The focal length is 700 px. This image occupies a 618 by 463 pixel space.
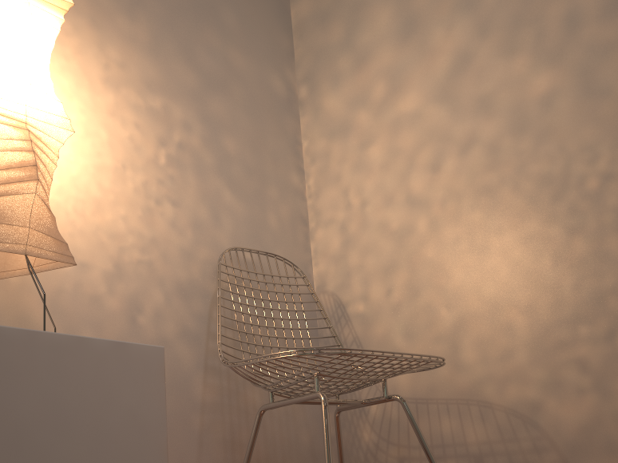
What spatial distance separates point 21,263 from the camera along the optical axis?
1480 millimetres

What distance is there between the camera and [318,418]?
2.28 metres

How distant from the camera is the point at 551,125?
2.04 meters

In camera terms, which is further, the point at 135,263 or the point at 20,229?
the point at 135,263

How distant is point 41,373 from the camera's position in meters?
1.10

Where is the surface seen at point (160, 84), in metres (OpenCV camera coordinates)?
(-0.44, -0.43, 2.18)

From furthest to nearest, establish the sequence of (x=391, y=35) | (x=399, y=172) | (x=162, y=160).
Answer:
(x=391, y=35), (x=399, y=172), (x=162, y=160)

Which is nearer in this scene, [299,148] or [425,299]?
[425,299]

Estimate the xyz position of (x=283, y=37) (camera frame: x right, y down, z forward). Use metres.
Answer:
(-0.09, -0.72, 2.78)

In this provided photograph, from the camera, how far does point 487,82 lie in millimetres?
2209

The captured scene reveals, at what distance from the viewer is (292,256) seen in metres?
2.43

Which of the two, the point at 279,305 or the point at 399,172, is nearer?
the point at 279,305

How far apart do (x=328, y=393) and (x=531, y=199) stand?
79 centimetres

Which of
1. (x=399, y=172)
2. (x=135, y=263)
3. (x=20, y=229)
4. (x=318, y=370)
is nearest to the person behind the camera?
(x=20, y=229)

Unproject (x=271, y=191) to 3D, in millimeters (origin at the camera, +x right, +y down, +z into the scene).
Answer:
(-127, -132, 2444)

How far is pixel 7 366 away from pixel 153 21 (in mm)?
1449

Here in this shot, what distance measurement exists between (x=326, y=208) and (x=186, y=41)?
710 millimetres

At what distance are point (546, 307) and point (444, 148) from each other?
62 centimetres

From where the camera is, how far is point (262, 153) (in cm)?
247

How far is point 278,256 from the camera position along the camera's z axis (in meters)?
2.24

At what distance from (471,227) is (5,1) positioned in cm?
134

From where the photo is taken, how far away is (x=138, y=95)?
210cm

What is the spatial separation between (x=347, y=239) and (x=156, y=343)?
826 millimetres
